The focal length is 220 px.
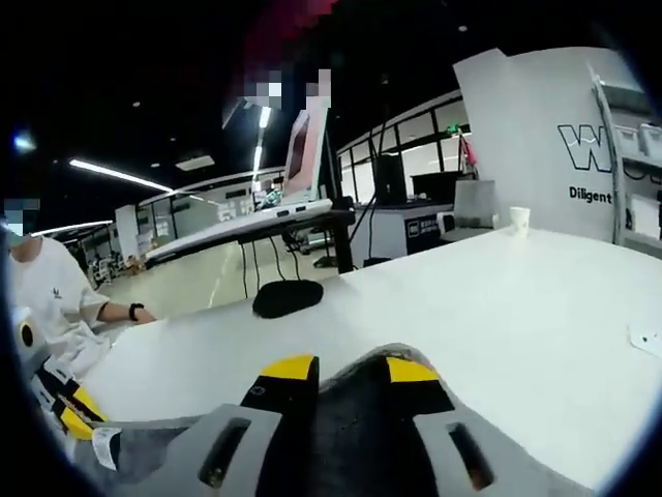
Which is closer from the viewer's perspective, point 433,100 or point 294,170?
point 294,170

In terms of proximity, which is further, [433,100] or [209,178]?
[209,178]

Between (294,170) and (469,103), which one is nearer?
(294,170)

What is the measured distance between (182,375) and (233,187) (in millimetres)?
5931

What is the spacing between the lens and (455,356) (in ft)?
0.505

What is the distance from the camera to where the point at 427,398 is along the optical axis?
0.068 meters

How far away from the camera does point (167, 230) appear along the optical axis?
4.533 metres

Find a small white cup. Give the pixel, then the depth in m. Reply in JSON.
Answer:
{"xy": [519, 220], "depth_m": 0.501}

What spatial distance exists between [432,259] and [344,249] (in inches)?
7.65

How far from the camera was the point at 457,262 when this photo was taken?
37.9 centimetres

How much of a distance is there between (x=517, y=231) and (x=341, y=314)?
2.048ft

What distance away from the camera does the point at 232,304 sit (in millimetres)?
323

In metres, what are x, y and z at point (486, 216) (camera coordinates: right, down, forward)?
(1.653, -0.451, 2.033)

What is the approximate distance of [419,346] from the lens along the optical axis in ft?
0.590

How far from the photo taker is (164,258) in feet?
0.710

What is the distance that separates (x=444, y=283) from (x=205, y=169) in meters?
6.177

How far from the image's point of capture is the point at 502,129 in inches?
68.67

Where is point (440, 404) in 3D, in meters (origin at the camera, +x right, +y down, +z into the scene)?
(0.038, 0.056, 0.063)

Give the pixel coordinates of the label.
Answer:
(104, 445)
